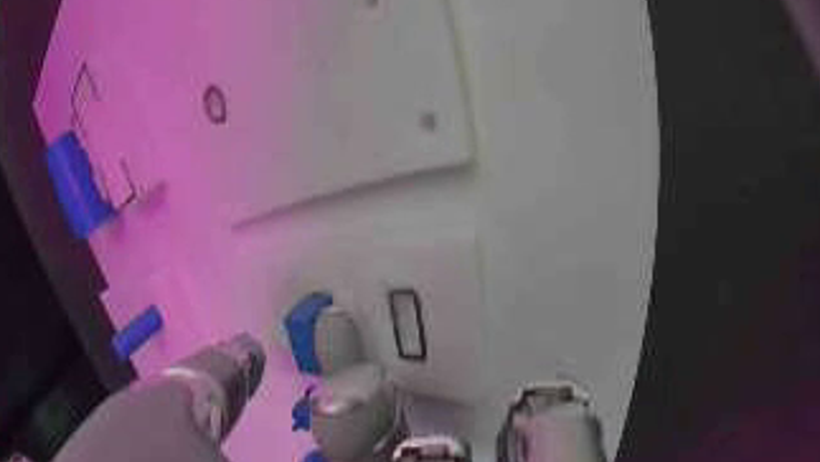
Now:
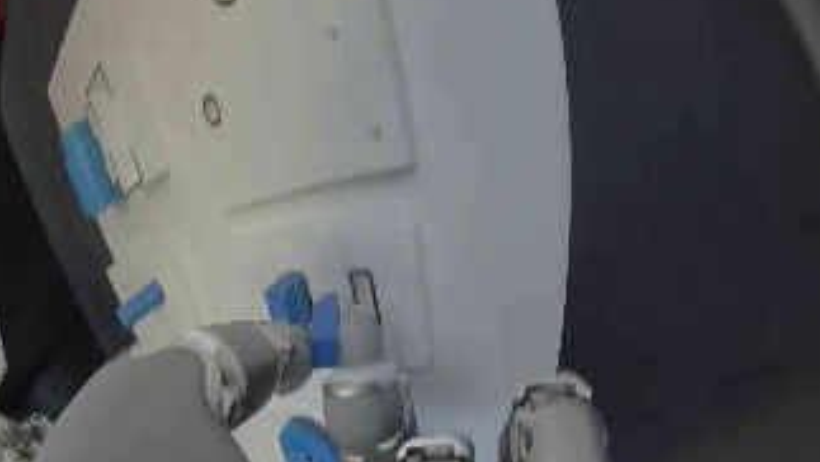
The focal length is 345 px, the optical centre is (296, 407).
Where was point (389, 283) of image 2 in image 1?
[438, 303]
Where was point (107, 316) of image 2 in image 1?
[104, 346]
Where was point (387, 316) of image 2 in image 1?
[433, 341]
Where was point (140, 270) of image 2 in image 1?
[136, 294]
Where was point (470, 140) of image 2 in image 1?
[543, 131]
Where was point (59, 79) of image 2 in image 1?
[45, 90]
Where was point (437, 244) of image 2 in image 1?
[499, 257]
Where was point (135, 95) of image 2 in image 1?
[126, 96]
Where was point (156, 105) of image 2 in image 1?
[149, 106]
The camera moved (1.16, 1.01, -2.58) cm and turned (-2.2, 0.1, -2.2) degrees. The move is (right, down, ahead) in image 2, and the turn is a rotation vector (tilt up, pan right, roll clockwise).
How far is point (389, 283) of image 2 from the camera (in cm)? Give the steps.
Same point in image 1: (438, 303)
Lens distortion: too large to triangulate
Estimated depth: about 13.3 cm
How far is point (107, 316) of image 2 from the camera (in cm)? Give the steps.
Same point in image 1: (104, 346)
Lens distortion: too large to triangulate
Estimated depth: about 45.9 cm
